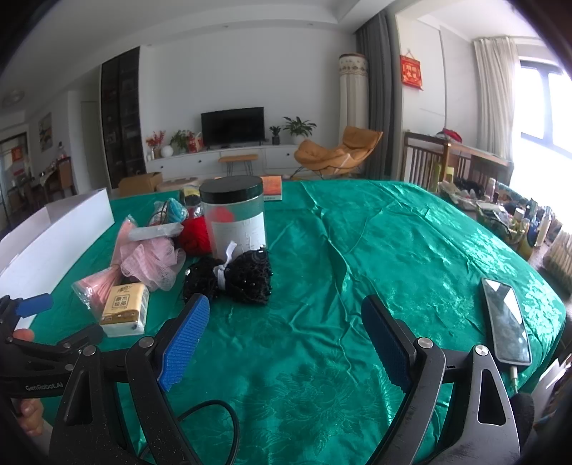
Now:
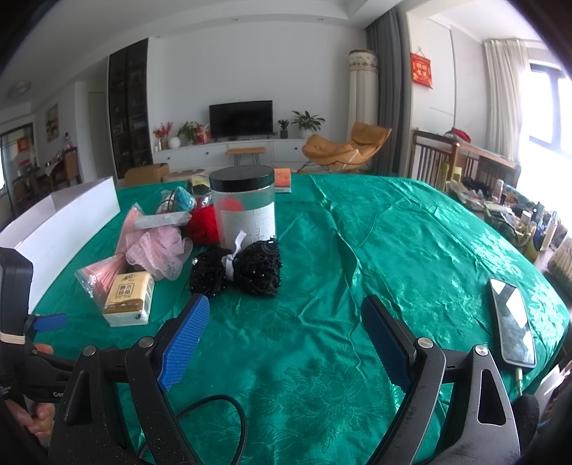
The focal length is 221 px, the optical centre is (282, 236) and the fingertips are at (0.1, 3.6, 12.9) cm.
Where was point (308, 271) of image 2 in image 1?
[298, 279]
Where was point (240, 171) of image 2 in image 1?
[230, 182]
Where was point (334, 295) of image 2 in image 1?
[325, 302]
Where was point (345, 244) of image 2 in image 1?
[335, 250]
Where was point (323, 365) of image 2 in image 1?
[314, 370]
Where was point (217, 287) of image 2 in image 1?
[210, 297]
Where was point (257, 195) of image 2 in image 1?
[246, 206]
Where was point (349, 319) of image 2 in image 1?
[339, 325]
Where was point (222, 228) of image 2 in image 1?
[213, 239]
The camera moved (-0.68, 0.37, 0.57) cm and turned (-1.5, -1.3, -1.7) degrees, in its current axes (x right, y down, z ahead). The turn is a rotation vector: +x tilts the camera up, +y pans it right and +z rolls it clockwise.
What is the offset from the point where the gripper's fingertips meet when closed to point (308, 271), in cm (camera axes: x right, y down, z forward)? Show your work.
In image 1: (298, 279)
Lens distortion: small
Without the rotation = (298, 279) rotated by (1.5, 1.3, 1.7) degrees = (302, 274)
Parallax in x = 302 - 308 = -6 px, too small to triangulate
Estimated depth ≈ 28.2 cm
Right of the camera = (x - centre x) · depth / focal length = (308 - 282) · 28.2 / 221 = 3.3 cm
Down from the camera = (y - centre y) · depth / focal length = (271 - 236) · 28.2 / 221 = 4.5 cm
Offset = (right, down, depth) - fingertips = (3.3, 4.5, 28.2) - (0.1, 3.6, 12.9) = (3.2, 0.9, 15.3) cm
Between the fingers? no
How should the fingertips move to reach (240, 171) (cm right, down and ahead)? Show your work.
In image 1: (230, 182)
Lens distortion: small
Without the rotation = (230, 182) rotated by (1.5, 1.3, 1.7) degrees = (237, 175)
Parallax in y = 175 - 171 = 4 px, too small to triangulate
Estimated depth ≈ 27.4 cm
Right of the camera ≈ -5.4 cm
Down from the camera ≈ -8.5 cm
Offset = (right, down, depth) - fingertips = (-5.4, -8.5, 27.4) - (0.1, 3.6, 12.9) = (-5.5, -12.1, 14.5) cm
Between the fingers? no
